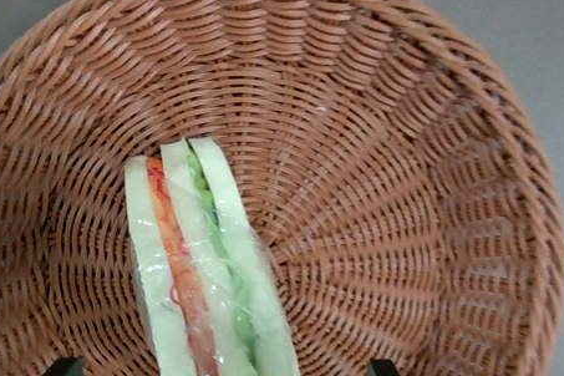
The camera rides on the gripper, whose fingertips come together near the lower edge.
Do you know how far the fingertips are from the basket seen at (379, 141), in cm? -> 14.7 cm
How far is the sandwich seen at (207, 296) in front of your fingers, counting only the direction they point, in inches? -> 1.0 in
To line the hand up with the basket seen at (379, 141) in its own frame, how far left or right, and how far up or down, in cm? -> 7.3 cm right / 7.4 cm up
